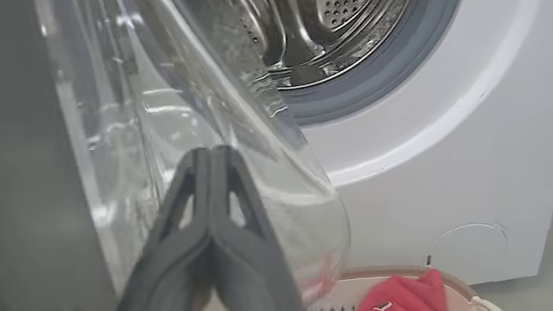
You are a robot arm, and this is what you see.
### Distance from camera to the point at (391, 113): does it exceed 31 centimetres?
Yep.

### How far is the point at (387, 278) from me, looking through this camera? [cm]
Around 58.6 centimetres.

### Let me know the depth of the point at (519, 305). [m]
Around 0.716 metres.

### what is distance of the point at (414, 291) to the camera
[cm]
Around 56.5 centimetres.

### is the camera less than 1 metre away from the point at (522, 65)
Yep.

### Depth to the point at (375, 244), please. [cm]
Around 65.3 centimetres.

